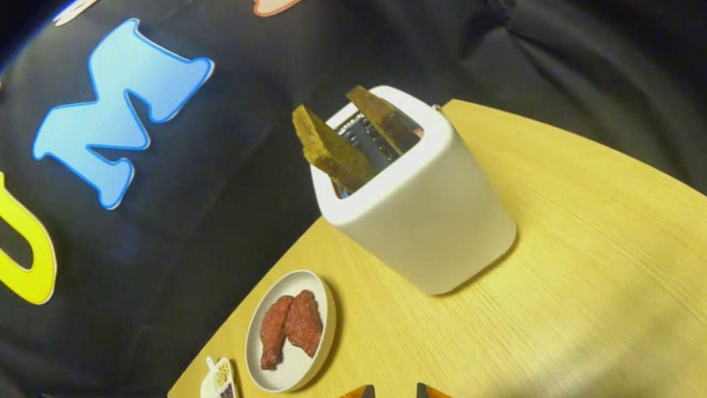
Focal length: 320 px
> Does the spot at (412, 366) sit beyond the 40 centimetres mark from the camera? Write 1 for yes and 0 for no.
0
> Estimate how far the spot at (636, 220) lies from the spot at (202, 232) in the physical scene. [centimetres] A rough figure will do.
About 73 centimetres.
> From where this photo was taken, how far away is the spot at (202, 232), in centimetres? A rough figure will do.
I'd say 62 centimetres.
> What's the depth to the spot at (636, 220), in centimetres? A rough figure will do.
20 centimetres, roughly.
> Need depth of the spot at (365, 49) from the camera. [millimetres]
Maybe 611 millimetres.
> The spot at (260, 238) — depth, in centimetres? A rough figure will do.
The camera is 68 centimetres from the spot at (260, 238).
